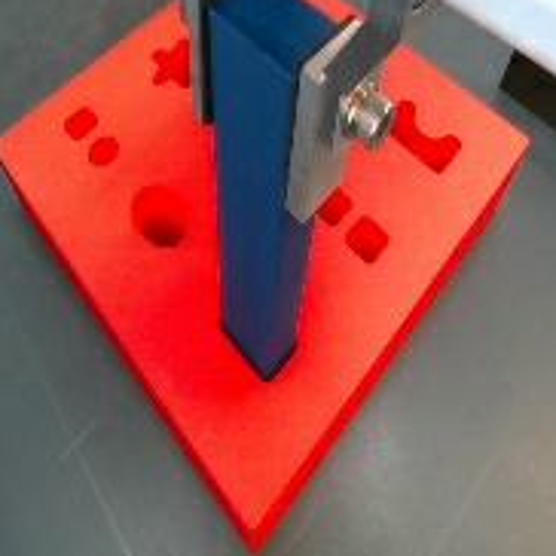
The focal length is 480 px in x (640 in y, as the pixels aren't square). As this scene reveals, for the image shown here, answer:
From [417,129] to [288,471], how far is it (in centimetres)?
17.1

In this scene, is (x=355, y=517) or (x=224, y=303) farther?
(x=355, y=517)

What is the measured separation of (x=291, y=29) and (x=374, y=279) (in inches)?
5.43

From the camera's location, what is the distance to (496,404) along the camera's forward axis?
0.902ft

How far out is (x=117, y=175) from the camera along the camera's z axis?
0.266m

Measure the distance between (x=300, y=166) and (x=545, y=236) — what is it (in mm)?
253

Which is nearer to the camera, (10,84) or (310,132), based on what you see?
(310,132)

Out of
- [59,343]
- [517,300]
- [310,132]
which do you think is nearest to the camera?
[310,132]

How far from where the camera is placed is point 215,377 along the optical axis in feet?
0.725

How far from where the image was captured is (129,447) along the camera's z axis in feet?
0.839

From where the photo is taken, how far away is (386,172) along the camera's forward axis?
0.896ft

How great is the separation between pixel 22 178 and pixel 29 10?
0.431 feet

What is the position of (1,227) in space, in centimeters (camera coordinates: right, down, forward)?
(-18.9, -2.5, 30.9)

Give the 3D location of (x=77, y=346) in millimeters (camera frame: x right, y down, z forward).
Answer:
(-119, 31, 278)

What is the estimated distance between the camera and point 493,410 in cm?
27.4

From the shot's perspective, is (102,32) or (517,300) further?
(102,32)

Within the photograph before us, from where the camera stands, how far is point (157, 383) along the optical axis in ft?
0.718

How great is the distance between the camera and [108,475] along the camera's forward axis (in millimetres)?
250

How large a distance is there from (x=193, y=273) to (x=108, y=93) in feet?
0.390

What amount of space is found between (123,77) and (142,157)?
5.5 centimetres

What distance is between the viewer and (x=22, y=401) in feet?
0.862

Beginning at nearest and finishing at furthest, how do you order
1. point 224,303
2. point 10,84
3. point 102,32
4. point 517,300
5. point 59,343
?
1. point 224,303
2. point 59,343
3. point 517,300
4. point 10,84
5. point 102,32

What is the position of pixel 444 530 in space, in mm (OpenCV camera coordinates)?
(81, 92, 248)
